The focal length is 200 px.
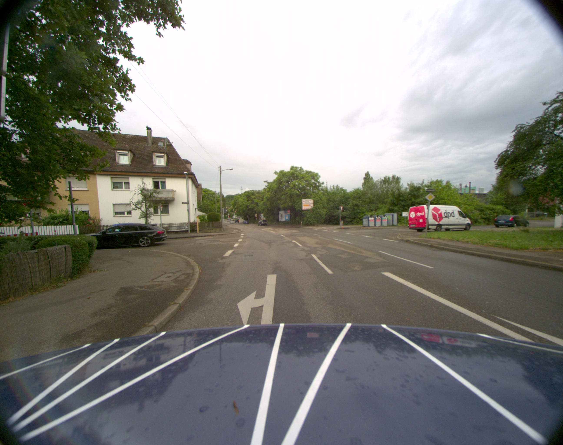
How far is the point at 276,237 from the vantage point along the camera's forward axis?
1778 centimetres

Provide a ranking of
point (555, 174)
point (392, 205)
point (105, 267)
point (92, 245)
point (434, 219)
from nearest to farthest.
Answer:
1. point (92, 245)
2. point (105, 267)
3. point (555, 174)
4. point (434, 219)
5. point (392, 205)

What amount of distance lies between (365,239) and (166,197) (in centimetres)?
2095

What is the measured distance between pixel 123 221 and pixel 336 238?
74.1 ft

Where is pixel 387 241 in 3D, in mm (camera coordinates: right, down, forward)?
(7295, 1185, 13759)

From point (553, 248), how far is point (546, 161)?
5.02 meters

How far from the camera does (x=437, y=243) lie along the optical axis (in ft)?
37.0

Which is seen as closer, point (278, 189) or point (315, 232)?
point (315, 232)

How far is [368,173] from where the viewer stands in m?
53.8

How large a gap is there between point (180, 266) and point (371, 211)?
36112 millimetres

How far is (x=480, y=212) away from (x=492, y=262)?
35.1 meters

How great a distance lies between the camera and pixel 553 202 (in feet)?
31.0

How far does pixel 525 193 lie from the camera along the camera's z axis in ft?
35.1

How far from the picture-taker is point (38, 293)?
13.6 feet

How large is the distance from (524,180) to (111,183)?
109ft

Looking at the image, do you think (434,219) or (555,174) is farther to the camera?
(434,219)

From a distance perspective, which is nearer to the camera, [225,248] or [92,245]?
[92,245]

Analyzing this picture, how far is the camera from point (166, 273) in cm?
626

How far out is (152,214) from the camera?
67.6 feet

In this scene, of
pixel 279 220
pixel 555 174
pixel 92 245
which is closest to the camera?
pixel 92 245

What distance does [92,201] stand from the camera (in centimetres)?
2069

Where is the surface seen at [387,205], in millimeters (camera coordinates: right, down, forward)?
(20585, -3804, 38844)

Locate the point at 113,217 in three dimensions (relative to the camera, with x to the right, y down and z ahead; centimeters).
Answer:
(-1828, -81, 2133)
